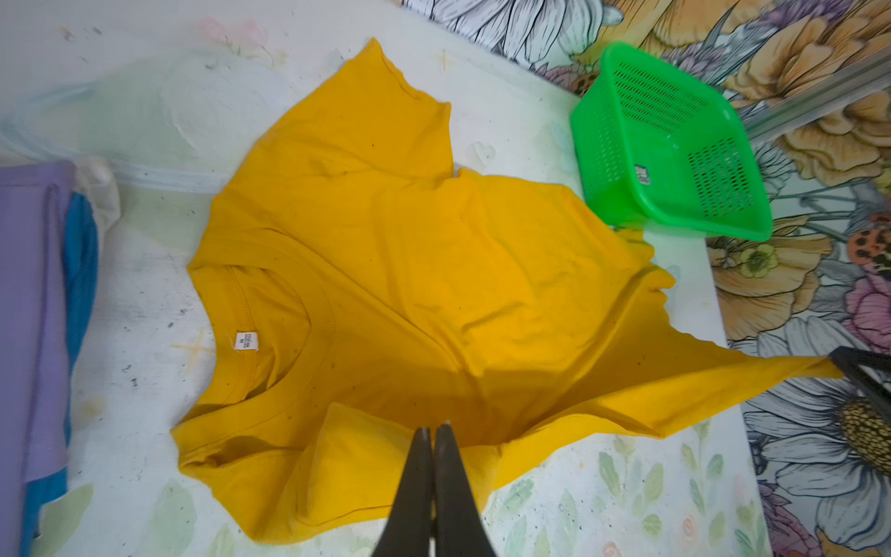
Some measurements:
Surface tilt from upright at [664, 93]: 12 degrees
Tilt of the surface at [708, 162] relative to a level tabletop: 83 degrees
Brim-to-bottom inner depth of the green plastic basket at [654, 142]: 0.092 m
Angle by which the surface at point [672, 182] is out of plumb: 88 degrees
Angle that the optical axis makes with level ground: 60 degrees
